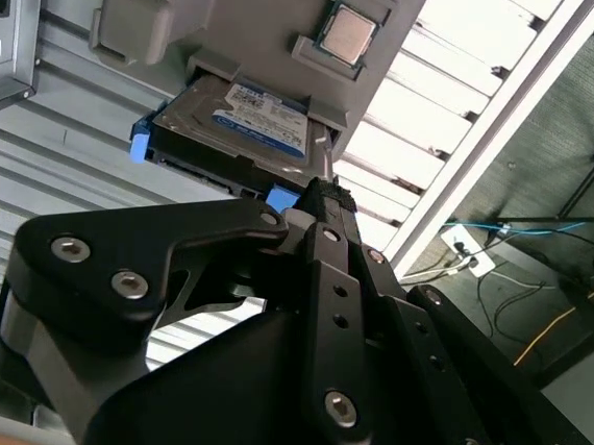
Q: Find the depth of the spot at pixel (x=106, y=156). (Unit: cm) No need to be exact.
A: 39 cm
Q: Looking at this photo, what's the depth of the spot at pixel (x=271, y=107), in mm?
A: 299 mm
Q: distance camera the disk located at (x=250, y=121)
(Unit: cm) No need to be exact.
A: 26 cm
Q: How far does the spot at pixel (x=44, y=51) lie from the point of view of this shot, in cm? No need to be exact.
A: 34 cm
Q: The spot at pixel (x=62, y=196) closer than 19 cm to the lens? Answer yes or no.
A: No
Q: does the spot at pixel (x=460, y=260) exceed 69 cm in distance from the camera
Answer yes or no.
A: Yes
